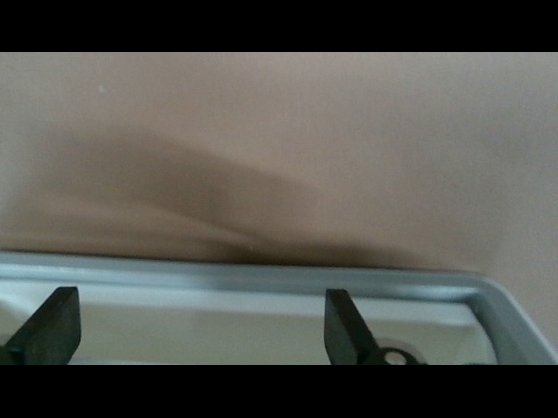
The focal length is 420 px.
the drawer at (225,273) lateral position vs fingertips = 1 centimeter to the right
